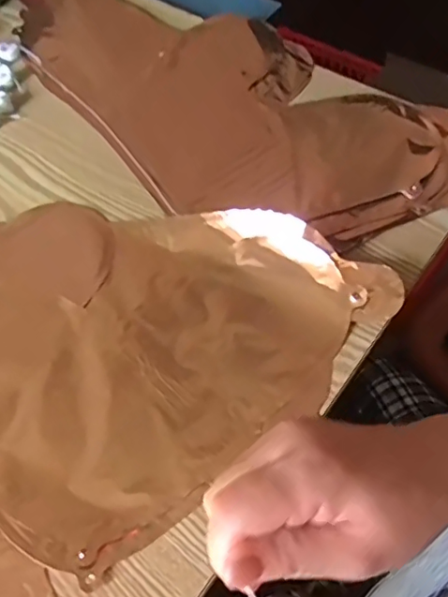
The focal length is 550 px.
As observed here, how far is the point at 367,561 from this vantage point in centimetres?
21.3

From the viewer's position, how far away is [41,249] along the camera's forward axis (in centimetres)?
42.9

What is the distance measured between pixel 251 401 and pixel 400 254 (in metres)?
0.159

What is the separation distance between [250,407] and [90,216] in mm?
205

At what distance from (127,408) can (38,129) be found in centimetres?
28.8

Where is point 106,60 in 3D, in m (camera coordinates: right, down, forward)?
(-0.115, -0.234, 0.558)

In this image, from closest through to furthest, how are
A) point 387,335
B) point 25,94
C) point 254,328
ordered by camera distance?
point 254,328, point 25,94, point 387,335

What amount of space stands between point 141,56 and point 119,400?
1.195 feet

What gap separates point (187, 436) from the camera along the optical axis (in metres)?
0.342

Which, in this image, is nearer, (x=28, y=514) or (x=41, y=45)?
(x=28, y=514)

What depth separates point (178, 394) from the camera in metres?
0.359

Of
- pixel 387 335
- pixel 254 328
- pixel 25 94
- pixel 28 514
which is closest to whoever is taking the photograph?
pixel 28 514

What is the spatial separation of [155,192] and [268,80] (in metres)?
0.164

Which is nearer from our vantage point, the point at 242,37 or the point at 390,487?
the point at 390,487

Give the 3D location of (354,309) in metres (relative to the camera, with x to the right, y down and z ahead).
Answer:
(0.089, 0.008, 0.372)

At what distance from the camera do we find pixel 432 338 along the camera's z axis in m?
0.739

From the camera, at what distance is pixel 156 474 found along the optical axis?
1.080 ft

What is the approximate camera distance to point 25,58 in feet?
1.831

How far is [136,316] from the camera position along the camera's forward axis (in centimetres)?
39.1

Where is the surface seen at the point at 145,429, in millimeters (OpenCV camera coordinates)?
(-49, 82, 345)

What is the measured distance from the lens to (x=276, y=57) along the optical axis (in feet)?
1.761

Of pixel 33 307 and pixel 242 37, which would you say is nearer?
pixel 33 307

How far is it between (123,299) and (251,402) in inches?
4.79
